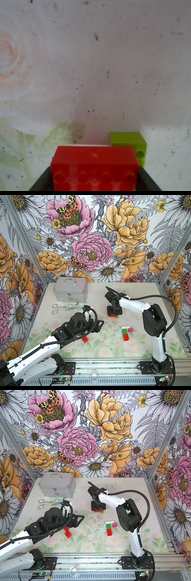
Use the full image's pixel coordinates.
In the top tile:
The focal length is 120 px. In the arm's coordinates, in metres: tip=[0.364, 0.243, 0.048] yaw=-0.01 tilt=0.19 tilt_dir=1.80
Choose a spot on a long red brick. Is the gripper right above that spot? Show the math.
Long red brick: pixel (93, 158)
Where the gripper would land: (95, 171)
Gap right in the image: about -0.001 m
Gap up in the image: about 0.015 m
Image right, in the arm's axes = (cos(yaw), sin(yaw)) = (cos(-0.01), sin(-0.01)) = (1.000, -0.010)
Image up, in the arm's axes = (-sin(yaw), cos(yaw)) = (0.010, 1.000)
Move = gap right * image right + gap up * image up = -0.001 * (1.000, -0.010) + 0.015 * (0.010, 1.000) = (-0.001, 0.015) m
Target = tip + move = (0.364, 0.243) + (-0.001, 0.015) = (0.363, 0.258) m
Length of the move = sqrt((-0.001)^2 + 0.015^2) = 0.015 m
Lined up (within 0.02 m)? 0.015 < 0.02, so yes
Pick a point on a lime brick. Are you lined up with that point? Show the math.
Lime brick: pixel (128, 139)
Where the gripper would land: (95, 171)
Gap right in the image: about 0.031 m
Gap up in the image: about 0.013 m
Image right, in the arm's axes = (cos(yaw), sin(yaw)) = (cos(-0.01), sin(-0.01)) = (1.000, -0.010)
Image up, in the arm's axes = (-sin(yaw), cos(yaw)) = (0.010, 1.000)
Move = gap right * image right + gap up * image up = 0.031 * (1.000, -0.010) + 0.013 * (0.010, 1.000) = (0.031, 0.013) m
Target = tip + move = (0.364, 0.243) + (0.031, 0.013) = (0.395, 0.256) m
Length of the move = sqrt(0.031^2 + 0.013^2) = 0.034 m
Lined up (within 0.02 m)? 0.034 >= 0.02, so no
